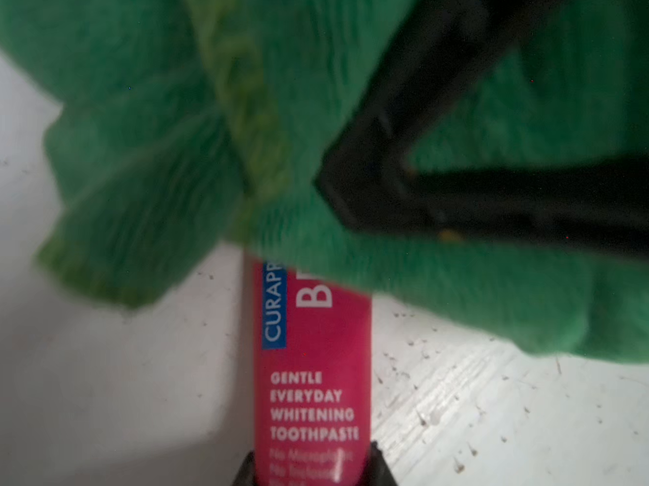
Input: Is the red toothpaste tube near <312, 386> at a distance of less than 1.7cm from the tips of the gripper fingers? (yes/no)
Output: No.
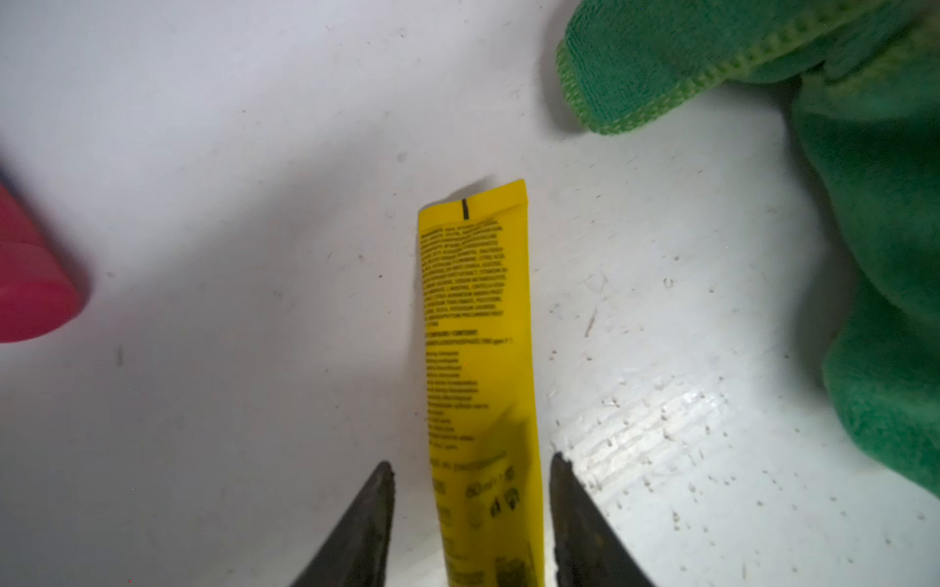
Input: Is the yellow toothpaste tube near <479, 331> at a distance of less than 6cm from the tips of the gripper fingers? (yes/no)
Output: Yes.
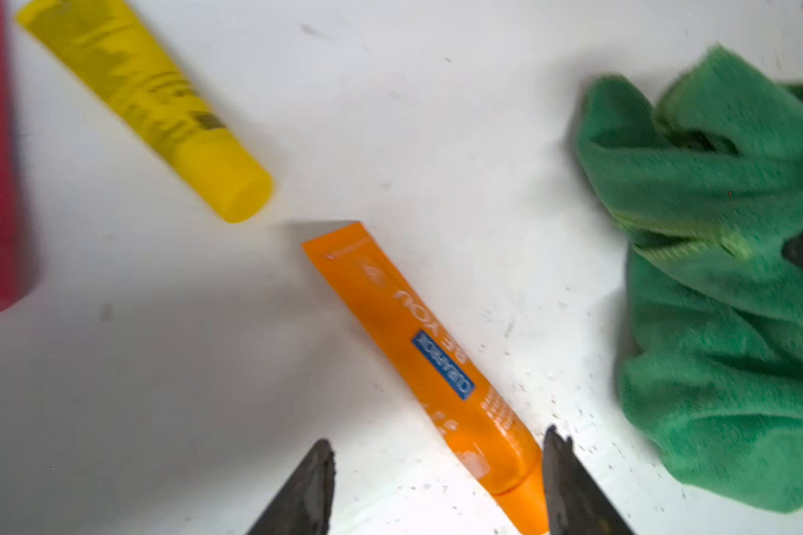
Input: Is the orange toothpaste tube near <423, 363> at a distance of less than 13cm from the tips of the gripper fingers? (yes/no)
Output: Yes.
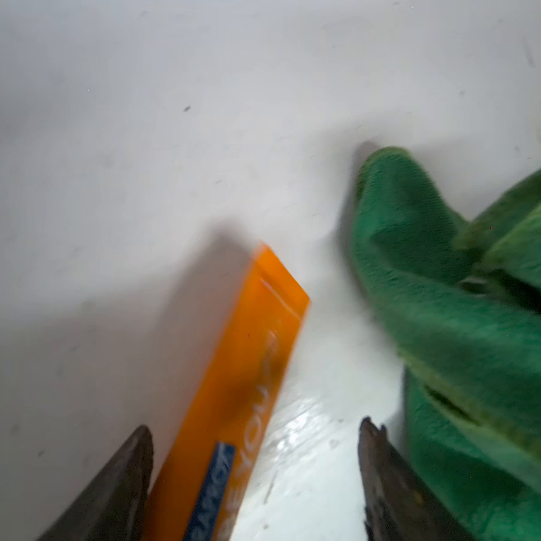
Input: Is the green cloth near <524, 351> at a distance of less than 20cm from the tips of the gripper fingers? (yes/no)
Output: Yes.
